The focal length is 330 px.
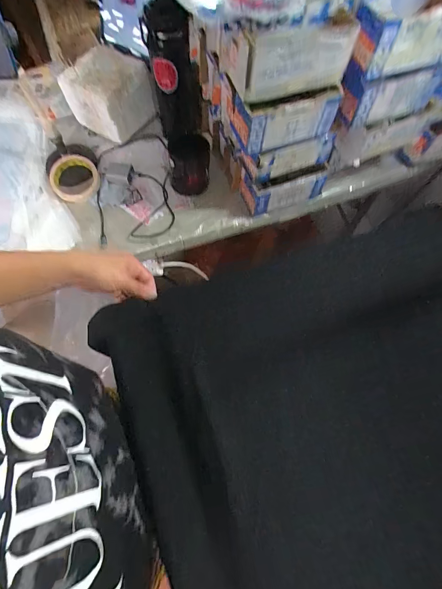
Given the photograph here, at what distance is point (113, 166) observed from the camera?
723 millimetres

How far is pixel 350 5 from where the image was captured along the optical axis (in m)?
0.448

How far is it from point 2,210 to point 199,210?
16.16 inches

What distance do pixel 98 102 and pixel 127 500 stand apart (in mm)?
714

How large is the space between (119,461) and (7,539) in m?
0.152

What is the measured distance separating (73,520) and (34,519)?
37 millimetres

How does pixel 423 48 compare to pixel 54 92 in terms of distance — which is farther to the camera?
pixel 54 92

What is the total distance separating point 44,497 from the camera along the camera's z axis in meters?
0.212

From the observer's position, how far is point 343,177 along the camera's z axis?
0.721m

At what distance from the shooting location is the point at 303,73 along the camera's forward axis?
17.29 inches

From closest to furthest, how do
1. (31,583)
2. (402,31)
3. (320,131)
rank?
(31,583)
(402,31)
(320,131)

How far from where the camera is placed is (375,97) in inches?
20.36

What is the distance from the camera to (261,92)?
0.441m

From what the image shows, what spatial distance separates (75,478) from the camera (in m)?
0.245

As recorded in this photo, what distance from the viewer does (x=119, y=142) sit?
0.754 m

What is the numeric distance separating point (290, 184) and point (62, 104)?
0.604 meters

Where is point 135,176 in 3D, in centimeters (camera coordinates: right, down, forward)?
(-18.3, -25.4, 70.8)

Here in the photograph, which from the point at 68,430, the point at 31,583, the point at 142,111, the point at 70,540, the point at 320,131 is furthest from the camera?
the point at 142,111

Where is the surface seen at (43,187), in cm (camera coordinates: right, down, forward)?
(-38.3, -23.1, 71.2)

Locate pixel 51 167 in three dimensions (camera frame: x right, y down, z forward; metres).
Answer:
(-0.363, -0.271, 0.706)

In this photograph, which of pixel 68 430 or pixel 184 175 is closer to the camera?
pixel 68 430

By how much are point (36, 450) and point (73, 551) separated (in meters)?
0.076

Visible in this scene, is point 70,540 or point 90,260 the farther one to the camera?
point 90,260
